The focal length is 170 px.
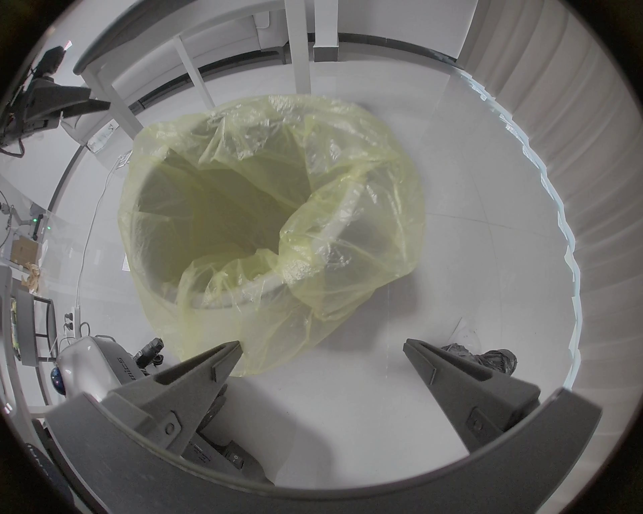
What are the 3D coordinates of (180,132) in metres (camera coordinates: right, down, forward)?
(-0.166, -0.147, 0.141)

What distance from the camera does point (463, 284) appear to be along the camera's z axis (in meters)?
0.319

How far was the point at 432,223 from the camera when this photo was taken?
14.14 inches

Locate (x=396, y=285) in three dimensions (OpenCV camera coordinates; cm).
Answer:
(15.0, 5.6, 32.6)

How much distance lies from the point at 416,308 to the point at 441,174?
0.376 meters

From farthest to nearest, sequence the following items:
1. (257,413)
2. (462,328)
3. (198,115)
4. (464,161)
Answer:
(464,161) > (462,328) > (257,413) > (198,115)

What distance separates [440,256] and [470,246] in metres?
0.100

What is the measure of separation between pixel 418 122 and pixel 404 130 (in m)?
0.099

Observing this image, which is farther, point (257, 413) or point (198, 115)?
point (257, 413)

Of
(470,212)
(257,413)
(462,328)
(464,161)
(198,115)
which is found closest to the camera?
(198,115)

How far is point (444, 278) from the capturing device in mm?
325

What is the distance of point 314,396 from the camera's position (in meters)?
0.272

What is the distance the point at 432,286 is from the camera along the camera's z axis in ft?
1.056

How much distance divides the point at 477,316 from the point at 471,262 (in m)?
0.126

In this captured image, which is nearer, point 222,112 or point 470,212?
point 222,112

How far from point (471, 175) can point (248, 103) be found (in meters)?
0.611

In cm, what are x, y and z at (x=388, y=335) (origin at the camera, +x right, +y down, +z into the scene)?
(12.7, 14.8, 30.1)

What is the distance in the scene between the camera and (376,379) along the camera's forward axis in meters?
0.278

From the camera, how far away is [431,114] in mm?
491

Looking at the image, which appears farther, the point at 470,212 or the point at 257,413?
the point at 470,212

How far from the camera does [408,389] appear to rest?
26.8 centimetres

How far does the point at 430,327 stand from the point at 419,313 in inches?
1.55

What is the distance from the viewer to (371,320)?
31.0 centimetres
